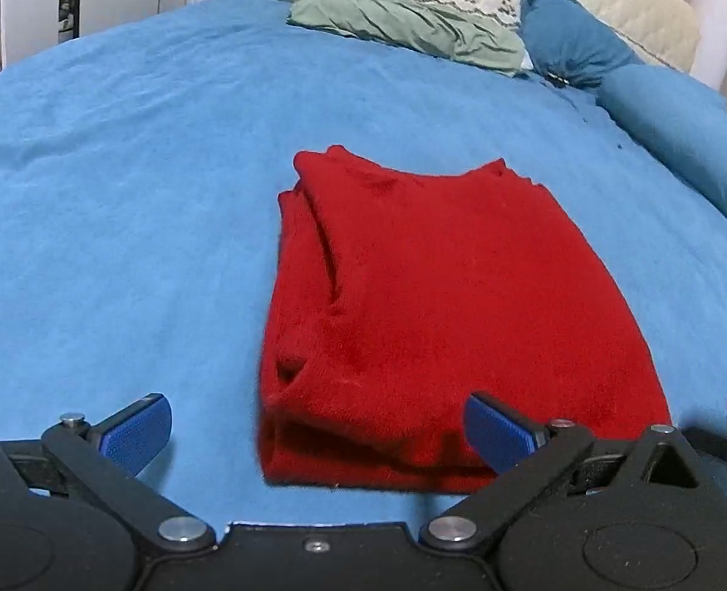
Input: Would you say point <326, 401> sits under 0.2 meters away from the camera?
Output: Yes
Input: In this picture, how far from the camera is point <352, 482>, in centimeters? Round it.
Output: Roughly 16 centimeters
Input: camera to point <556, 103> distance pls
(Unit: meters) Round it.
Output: Roughly 0.91 meters
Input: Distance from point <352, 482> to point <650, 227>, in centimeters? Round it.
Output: Roughly 49 centimeters
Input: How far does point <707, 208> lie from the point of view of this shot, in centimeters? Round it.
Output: Roughly 62 centimeters
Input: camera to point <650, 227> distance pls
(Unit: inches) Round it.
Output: Roughly 19 inches
